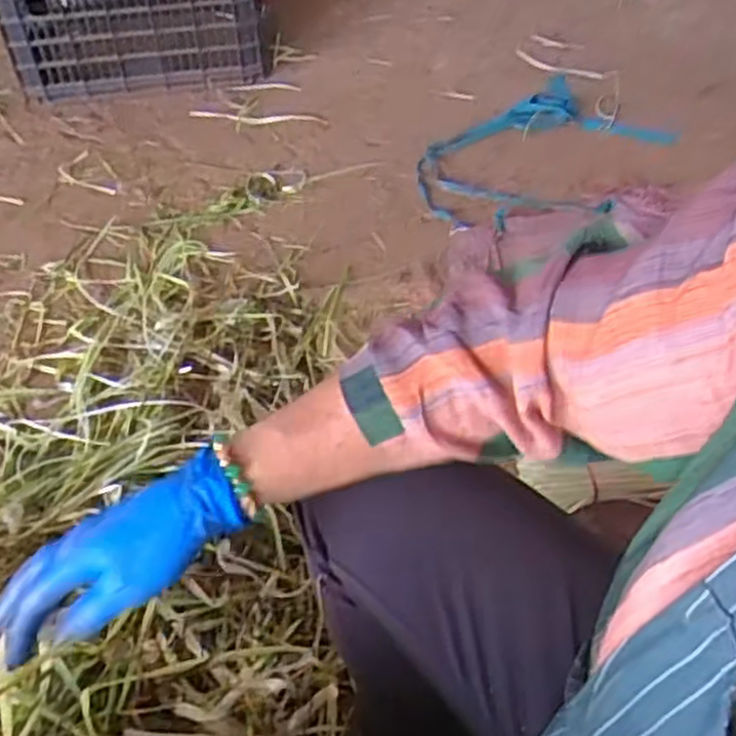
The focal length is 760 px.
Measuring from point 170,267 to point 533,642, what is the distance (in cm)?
86.3

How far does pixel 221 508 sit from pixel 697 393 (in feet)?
0.814

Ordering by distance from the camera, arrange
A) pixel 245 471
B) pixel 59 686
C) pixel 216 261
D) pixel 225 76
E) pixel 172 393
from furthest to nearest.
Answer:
pixel 225 76
pixel 216 261
pixel 172 393
pixel 59 686
pixel 245 471

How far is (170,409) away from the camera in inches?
38.46

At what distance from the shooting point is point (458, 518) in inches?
21.49

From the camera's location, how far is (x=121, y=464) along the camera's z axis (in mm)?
909

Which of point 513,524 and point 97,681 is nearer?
point 513,524

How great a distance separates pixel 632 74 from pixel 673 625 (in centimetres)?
148.0

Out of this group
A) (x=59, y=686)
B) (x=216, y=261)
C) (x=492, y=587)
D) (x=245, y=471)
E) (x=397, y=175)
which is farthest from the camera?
(x=397, y=175)

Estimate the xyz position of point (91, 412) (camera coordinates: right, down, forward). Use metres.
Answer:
(-0.358, 0.058, 0.992)

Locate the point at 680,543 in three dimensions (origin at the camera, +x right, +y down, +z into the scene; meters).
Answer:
(0.116, 0.066, 0.285)

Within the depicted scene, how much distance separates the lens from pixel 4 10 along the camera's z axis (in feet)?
4.338

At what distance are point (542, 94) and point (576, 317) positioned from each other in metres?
1.260

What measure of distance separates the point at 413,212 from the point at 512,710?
3.023 feet

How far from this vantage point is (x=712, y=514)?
0.905ft

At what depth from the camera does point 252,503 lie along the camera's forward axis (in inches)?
16.55

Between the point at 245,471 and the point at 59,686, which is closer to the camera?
the point at 245,471

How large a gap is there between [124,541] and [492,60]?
1.471 meters

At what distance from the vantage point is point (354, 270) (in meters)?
1.190

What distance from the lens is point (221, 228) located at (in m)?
1.253

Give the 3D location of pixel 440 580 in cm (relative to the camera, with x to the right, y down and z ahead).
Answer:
(5.0, 14.7, 52.9)

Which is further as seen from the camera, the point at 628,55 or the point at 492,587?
the point at 628,55

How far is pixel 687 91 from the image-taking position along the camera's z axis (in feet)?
4.812
